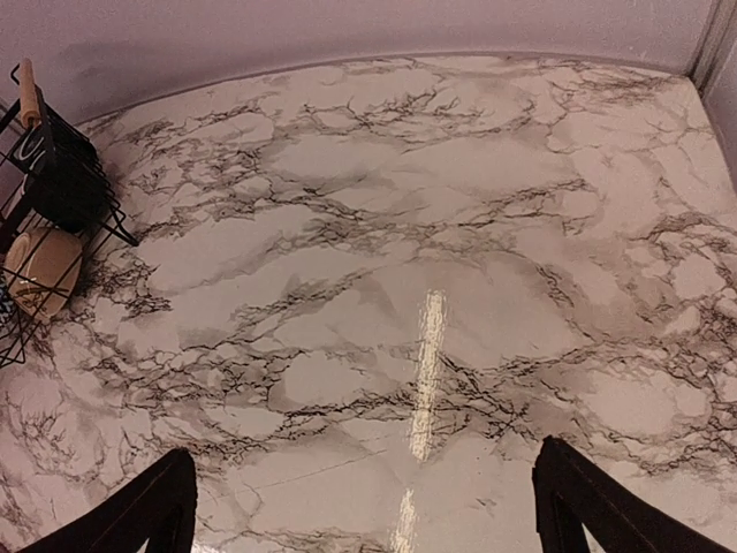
1. Which object, the point at [507, 487] or the point at [85, 99], has more distance to the camera?
a: the point at [85, 99]
b: the point at [507, 487]
a
2. At what distance from the camera does the point at [288, 538] appear?
a: 15 cm
b: 43 cm
c: 25 cm
c
3. How far back from the lens is the point at [404, 239]?
a: 15 cm
b: 33 cm
c: 7 cm
d: 71 cm
b
4. Give me the range from the camera to the point at [479, 317].
a: 51 cm
b: 29 cm
b
